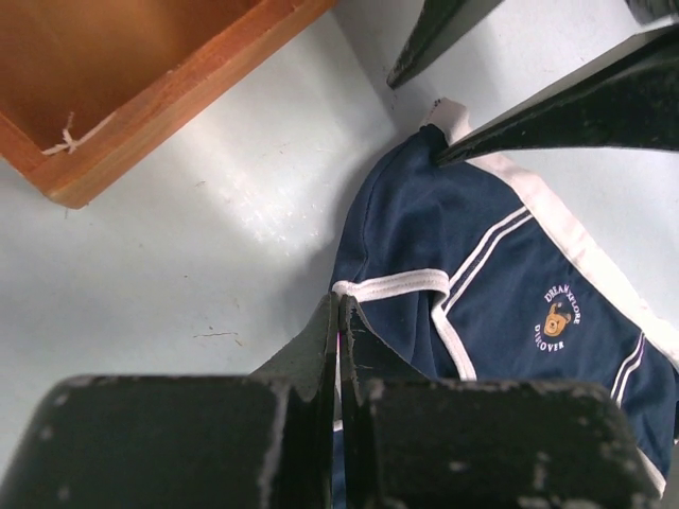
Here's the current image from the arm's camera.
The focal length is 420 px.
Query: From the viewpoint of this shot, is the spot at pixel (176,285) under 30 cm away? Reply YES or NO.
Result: YES
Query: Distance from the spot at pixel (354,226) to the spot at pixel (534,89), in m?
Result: They're about 0.135 m apart.
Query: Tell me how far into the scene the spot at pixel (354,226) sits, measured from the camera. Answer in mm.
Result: That's 171 mm.
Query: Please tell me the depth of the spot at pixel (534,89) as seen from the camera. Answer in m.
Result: Approximately 0.221 m.
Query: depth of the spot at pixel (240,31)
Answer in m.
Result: The camera is 0.107 m from the spot at pixel (240,31).
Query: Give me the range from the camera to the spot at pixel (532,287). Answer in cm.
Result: Estimated at 22.7 cm.
